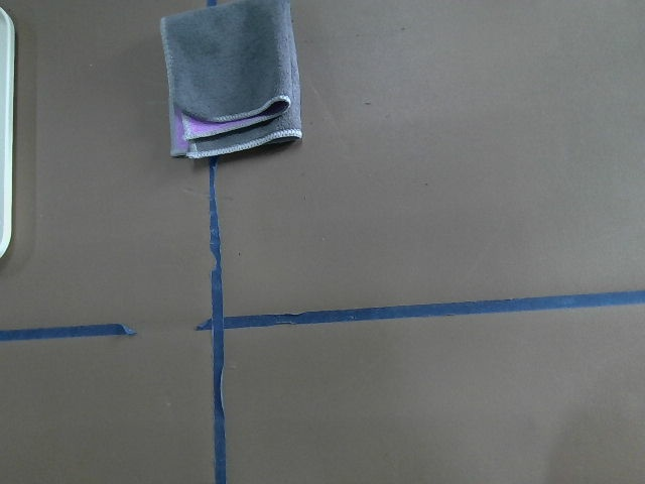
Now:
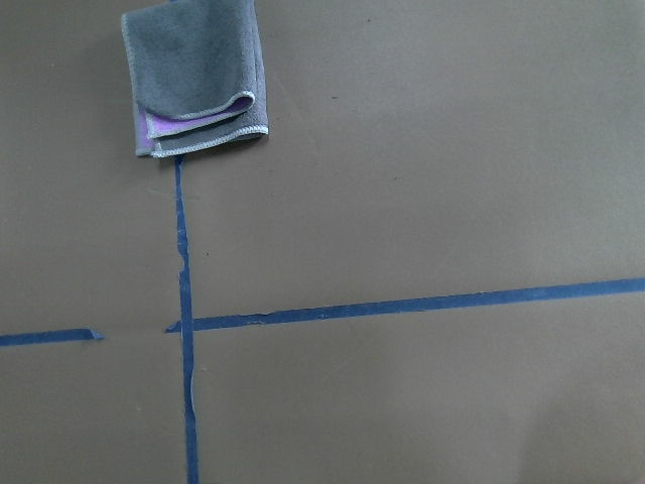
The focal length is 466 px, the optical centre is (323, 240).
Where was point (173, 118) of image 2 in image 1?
[209, 120]
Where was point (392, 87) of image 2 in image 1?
[425, 94]
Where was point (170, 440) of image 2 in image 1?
[199, 435]
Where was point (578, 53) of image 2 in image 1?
[611, 65]
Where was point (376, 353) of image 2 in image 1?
[404, 356]
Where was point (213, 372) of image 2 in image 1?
[242, 370]
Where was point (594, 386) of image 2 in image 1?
[621, 394]
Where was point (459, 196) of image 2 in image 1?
[489, 203]
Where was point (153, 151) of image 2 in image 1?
[189, 152]
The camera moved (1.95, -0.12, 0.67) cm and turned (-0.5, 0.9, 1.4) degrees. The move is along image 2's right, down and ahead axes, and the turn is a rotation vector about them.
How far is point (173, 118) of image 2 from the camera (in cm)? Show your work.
In image 1: (209, 120)
Lens distortion: small
Corrected for the turn = (209, 120) rotated by (0.5, -0.9, -1.4) degrees = (198, 118)
Parallax in x = 198 - 173 = 25 px
Pixels from centre = 198 - 323 = -125 px
Depth = (focal length * move right - pixels from centre * move ahead) / parallax = (466 * 1.95 - (-125) * 0.67) / 25 = (908.7 - (-83.75)) / 25 = 992.45 / 25 = 39.7 cm
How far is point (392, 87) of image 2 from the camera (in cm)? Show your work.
In image 1: (425, 94)
Lens distortion: small
Corrected for the turn = (425, 94) rotated by (0.5, -0.9, -1.4) degrees = (414, 88)
Parallax in x = 414 - 392 = 22 px
Pixels from centre = 414 - 323 = 91 px
Depth = (focal length * move right - pixels from centre * move ahead) / parallax = (466 * 1.95 - 91 * 0.67) / 22 = (908.7 - 60.97) / 22 = 847.73 / 22 = 38.5 cm
